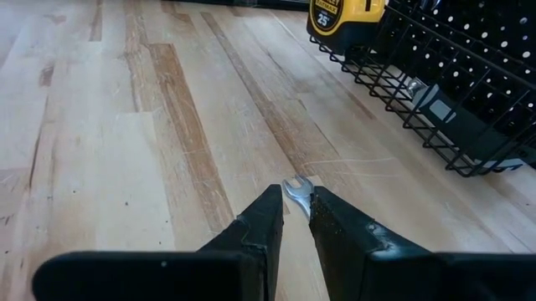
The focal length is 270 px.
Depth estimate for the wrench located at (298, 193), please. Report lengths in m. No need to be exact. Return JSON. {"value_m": 0.23}
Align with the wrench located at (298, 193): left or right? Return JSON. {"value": "right"}
